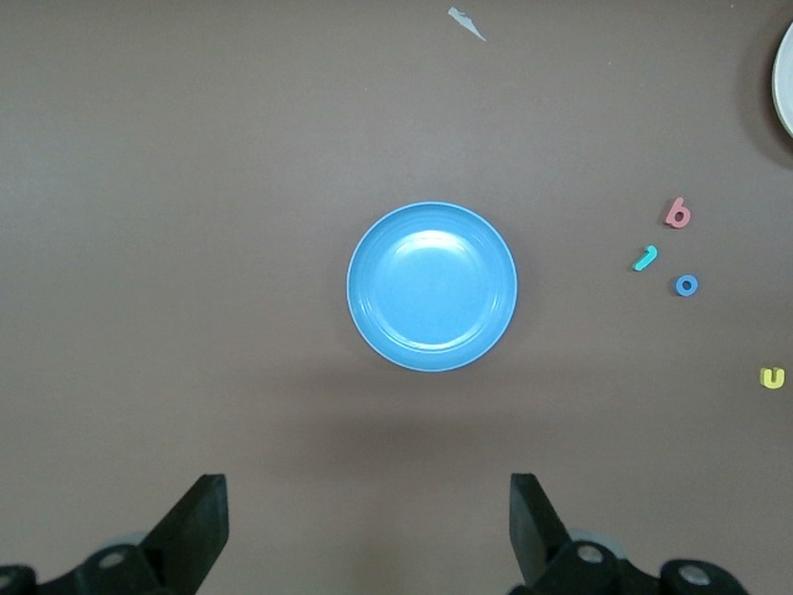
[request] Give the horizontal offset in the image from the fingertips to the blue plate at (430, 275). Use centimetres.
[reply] Right by 4.5cm
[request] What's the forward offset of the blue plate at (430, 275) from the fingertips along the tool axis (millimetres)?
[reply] 415mm
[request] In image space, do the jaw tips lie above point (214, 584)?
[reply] Yes
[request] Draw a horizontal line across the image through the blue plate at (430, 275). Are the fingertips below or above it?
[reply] Below
